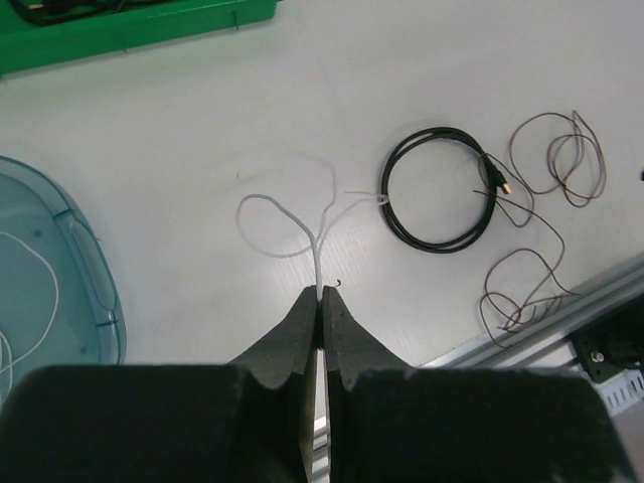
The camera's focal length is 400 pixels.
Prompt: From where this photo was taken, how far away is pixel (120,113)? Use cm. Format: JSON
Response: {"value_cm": 42.2}

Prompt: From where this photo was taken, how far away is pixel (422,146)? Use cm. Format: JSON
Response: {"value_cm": 48.0}

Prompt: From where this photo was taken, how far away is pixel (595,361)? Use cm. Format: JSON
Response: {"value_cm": 48.9}

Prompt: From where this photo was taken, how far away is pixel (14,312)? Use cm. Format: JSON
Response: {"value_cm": 38.8}

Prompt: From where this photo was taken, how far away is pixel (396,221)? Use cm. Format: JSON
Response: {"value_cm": 46.1}

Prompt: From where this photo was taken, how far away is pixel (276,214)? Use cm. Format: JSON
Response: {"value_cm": 44.2}

